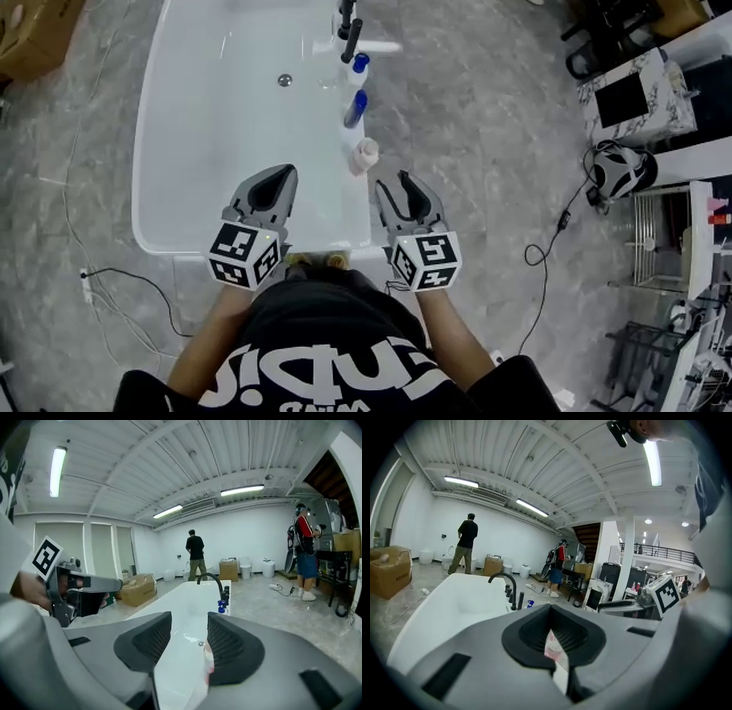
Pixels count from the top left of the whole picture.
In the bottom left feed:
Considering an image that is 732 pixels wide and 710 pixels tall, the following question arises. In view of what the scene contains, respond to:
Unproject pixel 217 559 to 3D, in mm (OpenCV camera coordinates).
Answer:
(1406, -198, 3589)

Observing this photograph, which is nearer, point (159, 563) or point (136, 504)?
point (136, 504)

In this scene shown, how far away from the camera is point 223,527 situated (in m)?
3.287

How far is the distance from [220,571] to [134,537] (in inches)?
138.17

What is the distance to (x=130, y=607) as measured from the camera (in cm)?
212.6

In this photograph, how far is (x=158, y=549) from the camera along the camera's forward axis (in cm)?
477.9

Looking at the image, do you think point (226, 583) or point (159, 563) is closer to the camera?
point (226, 583)

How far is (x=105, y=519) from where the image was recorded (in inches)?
108.05

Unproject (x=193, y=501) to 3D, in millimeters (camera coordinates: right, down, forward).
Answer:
(389, -2170, 2886)

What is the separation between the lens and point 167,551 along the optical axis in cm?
467.0

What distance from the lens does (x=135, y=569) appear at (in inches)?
149.18

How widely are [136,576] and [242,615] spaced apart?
262.4 centimetres

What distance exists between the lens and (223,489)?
226.7 centimetres

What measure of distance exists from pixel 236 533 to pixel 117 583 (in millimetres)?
3813

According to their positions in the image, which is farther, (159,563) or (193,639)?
(159,563)

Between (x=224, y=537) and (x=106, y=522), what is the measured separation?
4.277 m

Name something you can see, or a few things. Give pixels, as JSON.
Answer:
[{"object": "pink bottle", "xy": [207, 656]}]

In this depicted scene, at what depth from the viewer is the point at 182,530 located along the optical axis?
412.5 cm
